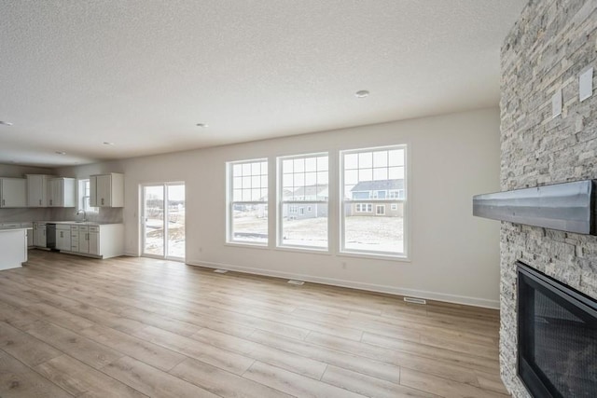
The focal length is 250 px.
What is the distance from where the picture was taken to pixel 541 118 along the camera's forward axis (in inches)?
58.6

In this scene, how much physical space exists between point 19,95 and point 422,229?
5368mm

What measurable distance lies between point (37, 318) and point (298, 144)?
14.2ft

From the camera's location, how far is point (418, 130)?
3.72m

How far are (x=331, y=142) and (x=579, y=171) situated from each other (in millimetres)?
3362

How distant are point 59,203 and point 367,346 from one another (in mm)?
9968

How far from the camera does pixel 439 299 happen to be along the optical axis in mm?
3568

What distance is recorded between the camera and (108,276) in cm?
484

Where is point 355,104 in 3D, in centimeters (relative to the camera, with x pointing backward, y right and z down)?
(-321, 74, -122)

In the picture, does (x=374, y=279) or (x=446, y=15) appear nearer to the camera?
(x=446, y=15)

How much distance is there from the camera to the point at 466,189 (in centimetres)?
345

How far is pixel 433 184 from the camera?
11.9 feet

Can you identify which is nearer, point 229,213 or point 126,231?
point 229,213

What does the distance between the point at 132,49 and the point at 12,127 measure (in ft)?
12.2

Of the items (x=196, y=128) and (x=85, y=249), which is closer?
(x=196, y=128)

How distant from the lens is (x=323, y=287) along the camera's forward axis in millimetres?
4156

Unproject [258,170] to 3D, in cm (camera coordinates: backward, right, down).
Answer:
(-516, -83, -60)

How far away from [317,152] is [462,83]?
2.30 meters

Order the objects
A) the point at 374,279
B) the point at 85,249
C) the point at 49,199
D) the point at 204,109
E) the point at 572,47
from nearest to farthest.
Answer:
1. the point at 572,47
2. the point at 204,109
3. the point at 374,279
4. the point at 85,249
5. the point at 49,199

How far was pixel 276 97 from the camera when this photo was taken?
298cm

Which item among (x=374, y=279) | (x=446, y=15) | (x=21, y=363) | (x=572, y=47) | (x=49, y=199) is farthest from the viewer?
(x=49, y=199)

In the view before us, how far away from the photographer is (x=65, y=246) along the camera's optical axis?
7.10 meters

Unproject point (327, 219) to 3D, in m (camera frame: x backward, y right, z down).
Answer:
(-4.41, 0.52, 0.37)
